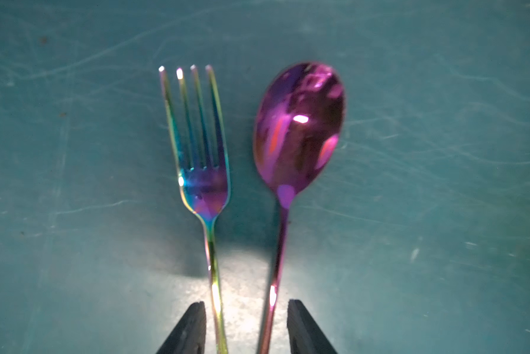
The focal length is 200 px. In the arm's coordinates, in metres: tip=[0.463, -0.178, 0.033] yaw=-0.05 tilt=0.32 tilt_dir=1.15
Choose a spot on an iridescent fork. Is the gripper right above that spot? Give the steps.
Iridescent fork: pixel (200, 171)
Spot straight below the gripper: (245, 270)
Gap right in the picture ≈ -0.022 m
Gap up in the picture ≈ 0.054 m
Picture right, in the arm's axes = (cos(yaw), sin(yaw)) = (cos(-0.05), sin(-0.05)) = (0.999, -0.050)
Picture up, in the arm's axes = (-sin(yaw), cos(yaw)) = (0.050, 0.999)
Move = gap right * picture right + gap up * picture up = -0.022 * (0.999, -0.050) + 0.054 * (0.050, 0.999) = (-0.019, 0.055) m
Goal = tip + move = (0.463, -0.178) + (-0.019, 0.055) = (0.444, -0.123) m
Length of the move = sqrt((-0.019)^2 + 0.055^2) = 0.058 m
Lined up (within 0.02 m)? 0.058 >= 0.02, so no
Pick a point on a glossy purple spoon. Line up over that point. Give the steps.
Glossy purple spoon: pixel (299, 131)
Spot straight below the gripper: (245, 270)
Gap right in the picture ≈ 0.022 m
Gap up in the picture ≈ 0.071 m
Picture right, in the arm's axes = (cos(yaw), sin(yaw)) = (cos(-0.05), sin(-0.05)) = (0.999, -0.050)
Picture up, in the arm's axes = (-sin(yaw), cos(yaw)) = (0.050, 0.999)
Move = gap right * picture right + gap up * picture up = 0.022 * (0.999, -0.050) + 0.071 * (0.050, 0.999) = (0.026, 0.070) m
Goal = tip + move = (0.463, -0.178) + (0.026, 0.070) = (0.489, -0.108) m
Length of the move = sqrt(0.026^2 + 0.070^2) = 0.075 m
Lined up already (within 0.02 m)? 0.075 >= 0.02, so no
